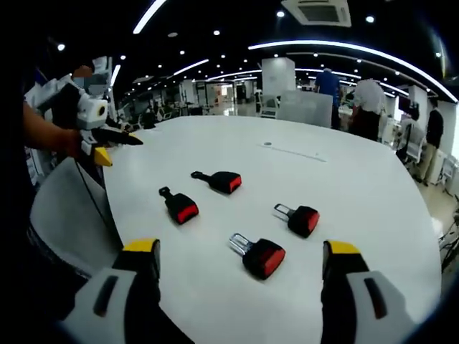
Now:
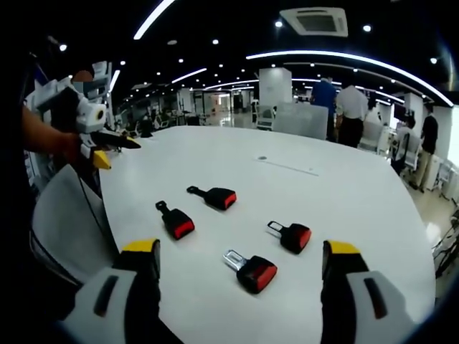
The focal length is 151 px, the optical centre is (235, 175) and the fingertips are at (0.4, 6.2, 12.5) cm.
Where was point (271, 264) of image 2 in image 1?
[279, 247]
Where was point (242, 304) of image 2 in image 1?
[247, 291]
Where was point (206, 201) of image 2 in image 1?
[210, 185]
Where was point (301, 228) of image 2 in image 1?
[309, 210]
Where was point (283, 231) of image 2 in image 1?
[290, 214]
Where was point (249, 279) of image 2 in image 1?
[256, 264]
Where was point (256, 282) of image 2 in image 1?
[263, 267]
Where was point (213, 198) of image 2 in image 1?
[217, 182]
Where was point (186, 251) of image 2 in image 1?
[189, 235]
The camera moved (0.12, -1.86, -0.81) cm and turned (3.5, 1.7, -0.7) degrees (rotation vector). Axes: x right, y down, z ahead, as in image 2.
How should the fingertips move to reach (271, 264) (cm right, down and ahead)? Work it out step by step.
Same point in image 1: (279, 247)
Lens distortion: too large to triangulate
Depth by eye: about 19.3 cm
Right of the camera: about 5.3 cm
Down from the camera: about 13.2 cm
Offset = (right, down, depth) - fingertips = (5.3, 13.2, 19.3) - (0.4, 6.2, 12.5) = (4.9, 7.0, 6.8) cm
Is that point where the fingertips would close? no
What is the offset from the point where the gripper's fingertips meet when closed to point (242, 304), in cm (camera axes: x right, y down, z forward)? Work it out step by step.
Same point in image 1: (247, 291)
Lens distortion: too large to triangulate
Depth by eye: about 15.5 cm
Right of the camera: about 0.9 cm
Down from the camera: about 18.3 cm
Offset = (right, down, depth) - fingertips = (0.9, 18.3, 15.5) - (0.4, 6.2, 12.5) = (0.5, 12.1, 3.0) cm
Is that point where the fingertips would close? no
